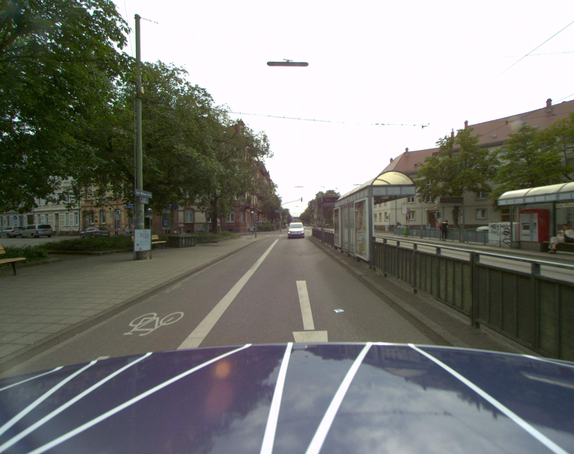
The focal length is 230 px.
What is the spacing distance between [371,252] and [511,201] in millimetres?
9721

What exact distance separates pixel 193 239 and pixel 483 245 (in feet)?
60.3

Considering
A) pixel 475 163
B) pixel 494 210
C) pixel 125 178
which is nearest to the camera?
pixel 125 178

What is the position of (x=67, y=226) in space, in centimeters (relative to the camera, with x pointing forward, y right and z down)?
(3866, -3552, -8)

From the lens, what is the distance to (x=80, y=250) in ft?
38.0

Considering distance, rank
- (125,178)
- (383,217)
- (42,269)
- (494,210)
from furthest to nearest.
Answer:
(383,217) > (494,210) > (125,178) > (42,269)

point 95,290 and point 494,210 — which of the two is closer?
point 95,290

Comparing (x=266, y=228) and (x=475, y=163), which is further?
(x=266, y=228)

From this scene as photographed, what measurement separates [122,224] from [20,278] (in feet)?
101

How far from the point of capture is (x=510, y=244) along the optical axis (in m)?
11.8

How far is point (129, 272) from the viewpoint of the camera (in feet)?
26.2

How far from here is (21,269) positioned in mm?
7602

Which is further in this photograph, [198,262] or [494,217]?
[494,217]

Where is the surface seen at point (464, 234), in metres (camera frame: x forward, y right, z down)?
(16.02, 12.28, 0.55)

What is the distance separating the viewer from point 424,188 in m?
35.0

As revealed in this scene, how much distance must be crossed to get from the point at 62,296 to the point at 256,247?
39.6 feet

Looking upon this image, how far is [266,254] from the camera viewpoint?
13109 millimetres

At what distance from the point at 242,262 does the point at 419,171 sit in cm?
3707

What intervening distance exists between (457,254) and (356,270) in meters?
7.57

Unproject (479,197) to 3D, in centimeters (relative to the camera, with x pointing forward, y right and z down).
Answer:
(3664, 3053, -468)

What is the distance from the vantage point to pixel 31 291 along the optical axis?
5823 mm

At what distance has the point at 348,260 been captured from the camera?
30.4 feet

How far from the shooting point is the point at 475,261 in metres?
9.57
